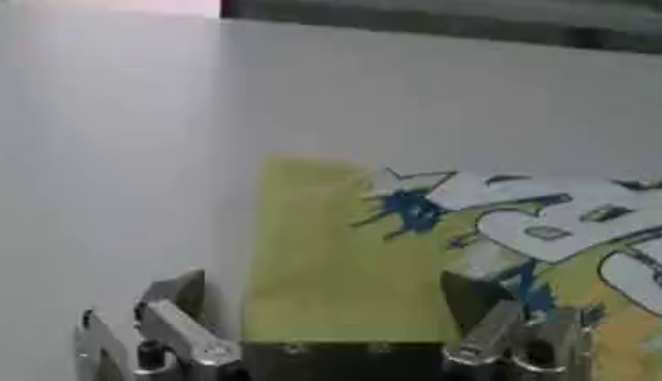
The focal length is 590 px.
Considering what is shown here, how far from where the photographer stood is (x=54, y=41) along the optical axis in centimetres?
45.4

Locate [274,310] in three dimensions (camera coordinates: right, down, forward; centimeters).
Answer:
(-2.1, 4.3, 21.7)

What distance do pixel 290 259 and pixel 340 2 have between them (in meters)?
0.94

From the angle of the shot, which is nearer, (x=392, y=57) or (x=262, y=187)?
(x=262, y=187)

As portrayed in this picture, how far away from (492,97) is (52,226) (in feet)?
1.12

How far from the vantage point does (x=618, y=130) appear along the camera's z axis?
0.43 metres

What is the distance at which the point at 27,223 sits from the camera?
0.811 ft

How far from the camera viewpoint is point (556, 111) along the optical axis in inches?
17.98

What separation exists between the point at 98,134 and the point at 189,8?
1.39m

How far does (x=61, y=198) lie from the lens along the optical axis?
10.50 inches

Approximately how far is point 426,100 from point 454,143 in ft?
0.24

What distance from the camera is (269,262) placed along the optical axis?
23.9 cm

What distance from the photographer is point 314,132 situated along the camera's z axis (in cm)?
36.4

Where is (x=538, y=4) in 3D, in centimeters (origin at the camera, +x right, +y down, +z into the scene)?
(40.8, -36.9, 116.4)

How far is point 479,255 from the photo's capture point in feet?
0.83

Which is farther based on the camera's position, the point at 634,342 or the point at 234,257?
the point at 234,257

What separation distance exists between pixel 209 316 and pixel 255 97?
0.720ft

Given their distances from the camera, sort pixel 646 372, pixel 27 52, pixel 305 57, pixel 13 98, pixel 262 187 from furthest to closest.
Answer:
pixel 305 57, pixel 27 52, pixel 13 98, pixel 262 187, pixel 646 372

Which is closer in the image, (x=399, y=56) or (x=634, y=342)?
(x=634, y=342)

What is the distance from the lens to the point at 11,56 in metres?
0.42

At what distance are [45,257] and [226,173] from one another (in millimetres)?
103

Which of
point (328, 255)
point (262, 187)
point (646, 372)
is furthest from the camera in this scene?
point (262, 187)

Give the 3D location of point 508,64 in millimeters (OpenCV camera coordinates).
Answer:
(163, -117, 547)
